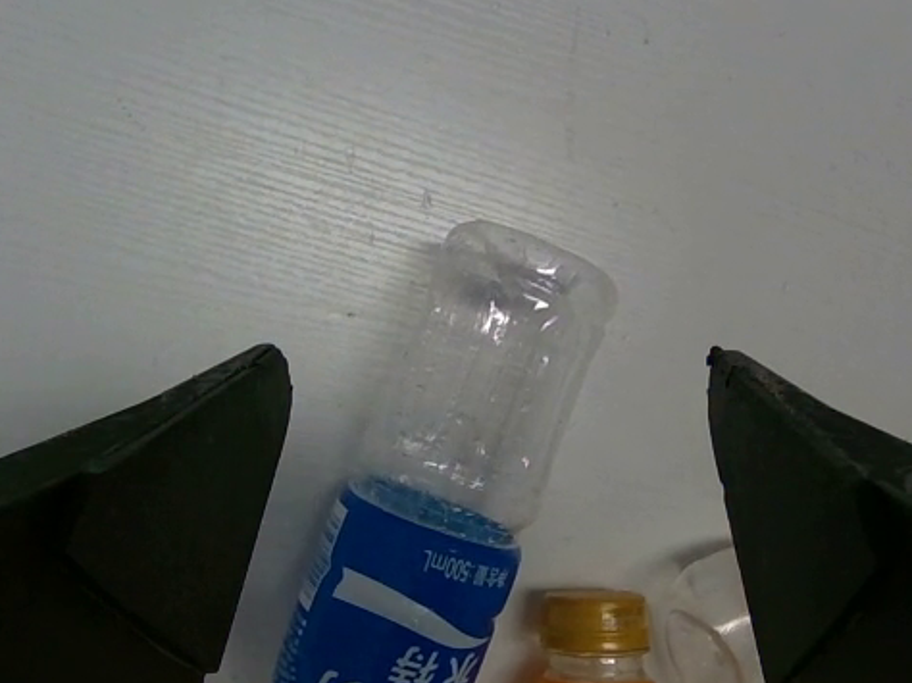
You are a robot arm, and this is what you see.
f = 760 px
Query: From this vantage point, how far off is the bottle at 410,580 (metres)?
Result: 0.218 metres.
